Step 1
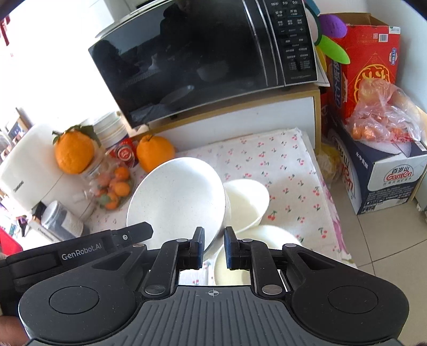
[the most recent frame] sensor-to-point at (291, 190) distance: 32.5 centimetres
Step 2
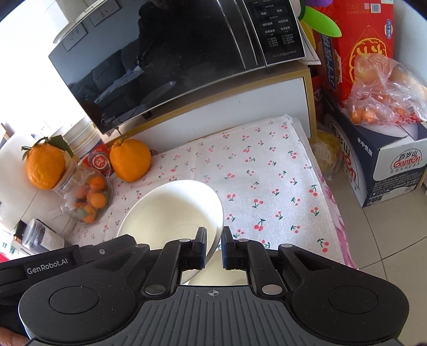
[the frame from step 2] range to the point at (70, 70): 26.6 centimetres
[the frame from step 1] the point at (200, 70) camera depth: 34.7 centimetres
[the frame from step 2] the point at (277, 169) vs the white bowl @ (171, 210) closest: the white bowl @ (171, 210)
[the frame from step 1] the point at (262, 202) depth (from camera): 28.5 centimetres
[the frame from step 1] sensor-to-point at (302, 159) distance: 36.0 centimetres
